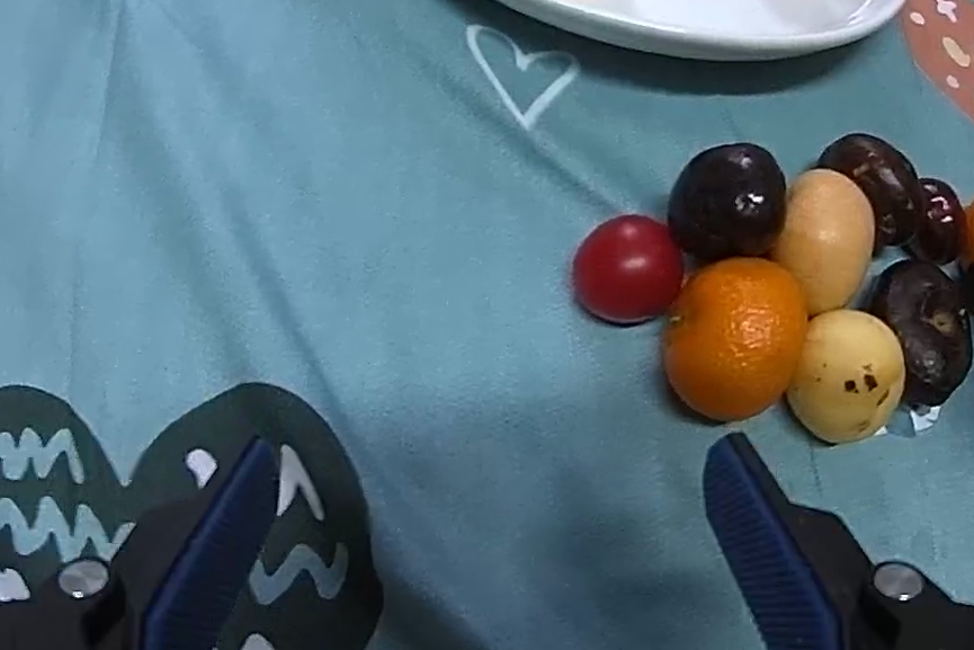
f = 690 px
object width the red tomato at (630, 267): 31mm.
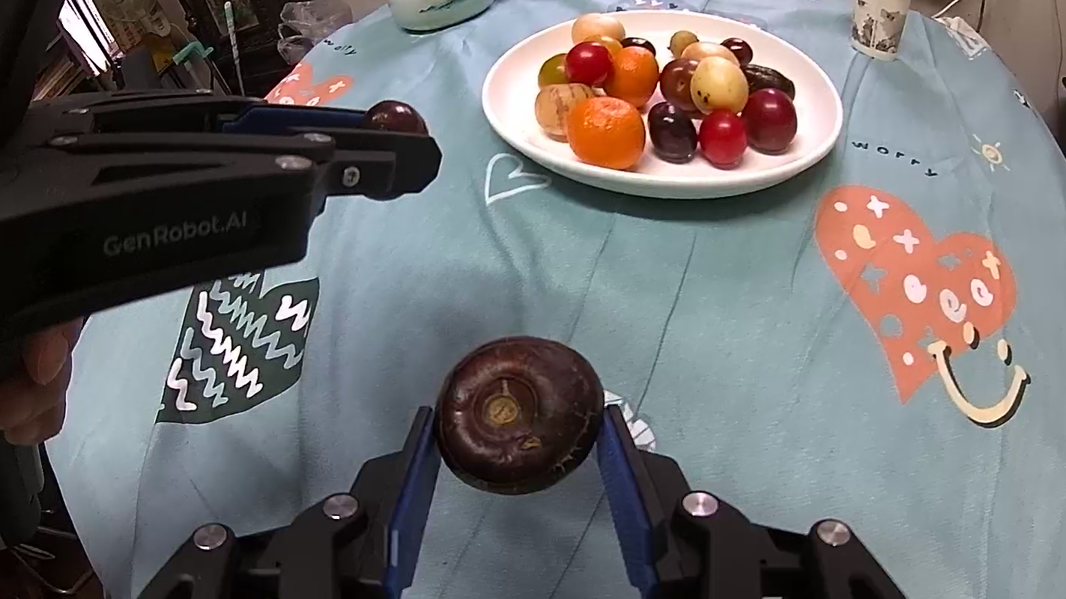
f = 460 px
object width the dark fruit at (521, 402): 40mm.
